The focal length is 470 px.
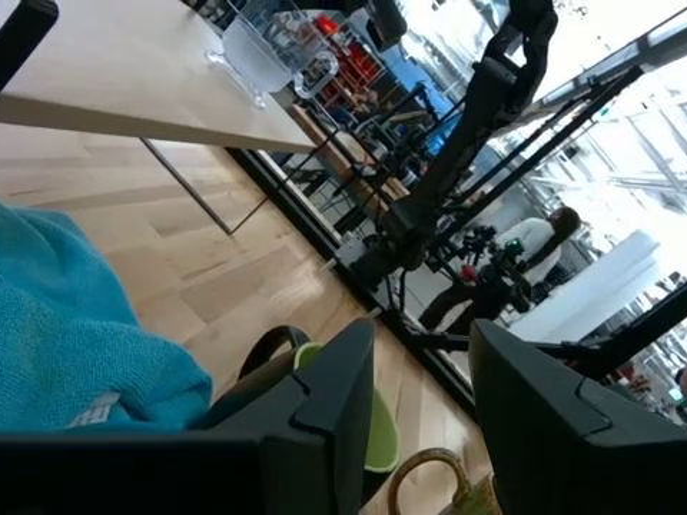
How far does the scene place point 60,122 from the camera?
0.611 feet

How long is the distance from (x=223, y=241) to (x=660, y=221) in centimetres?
451.3

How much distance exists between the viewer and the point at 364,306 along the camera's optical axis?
30.26 inches

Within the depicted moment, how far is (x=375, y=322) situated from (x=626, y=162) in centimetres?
415.4

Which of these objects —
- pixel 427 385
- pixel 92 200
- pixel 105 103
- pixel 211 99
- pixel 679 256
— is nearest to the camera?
pixel 105 103

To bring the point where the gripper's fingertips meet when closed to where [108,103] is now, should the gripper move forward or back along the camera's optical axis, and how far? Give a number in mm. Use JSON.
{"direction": "forward", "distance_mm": 102}

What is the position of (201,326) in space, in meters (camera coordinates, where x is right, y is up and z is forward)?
(-0.118, -0.059, 0.401)

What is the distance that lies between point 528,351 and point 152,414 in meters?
0.244

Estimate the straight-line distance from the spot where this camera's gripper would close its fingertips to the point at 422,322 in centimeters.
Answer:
70.3

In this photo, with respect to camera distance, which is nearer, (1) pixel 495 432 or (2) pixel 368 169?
(1) pixel 495 432

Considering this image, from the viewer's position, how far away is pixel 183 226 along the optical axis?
492 mm

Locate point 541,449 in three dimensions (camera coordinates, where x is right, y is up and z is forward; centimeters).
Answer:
(3.0, -2.9, 6.7)

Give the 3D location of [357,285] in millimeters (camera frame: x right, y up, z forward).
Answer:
(24, -47, 774)

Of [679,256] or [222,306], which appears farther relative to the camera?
[679,256]

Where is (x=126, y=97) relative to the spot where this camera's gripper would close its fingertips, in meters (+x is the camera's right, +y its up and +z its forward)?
(-0.124, 0.097, 0.126)

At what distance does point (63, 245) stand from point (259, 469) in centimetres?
31.0

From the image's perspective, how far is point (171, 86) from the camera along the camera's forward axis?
11.25 inches

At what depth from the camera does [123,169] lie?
1.566 feet

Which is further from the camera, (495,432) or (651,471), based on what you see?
(495,432)

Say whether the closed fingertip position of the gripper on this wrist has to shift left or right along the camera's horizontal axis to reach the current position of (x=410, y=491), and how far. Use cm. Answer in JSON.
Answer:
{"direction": "right", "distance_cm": 4.7}

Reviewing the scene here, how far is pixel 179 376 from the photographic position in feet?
0.964

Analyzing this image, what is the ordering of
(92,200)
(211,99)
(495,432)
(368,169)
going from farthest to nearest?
(368,169), (92,200), (211,99), (495,432)

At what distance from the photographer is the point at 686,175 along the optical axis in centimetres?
369.3

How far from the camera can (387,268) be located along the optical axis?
2.577 ft

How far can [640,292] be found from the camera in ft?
12.955

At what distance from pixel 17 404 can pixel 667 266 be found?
475.8 cm

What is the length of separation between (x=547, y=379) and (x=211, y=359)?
34.5cm
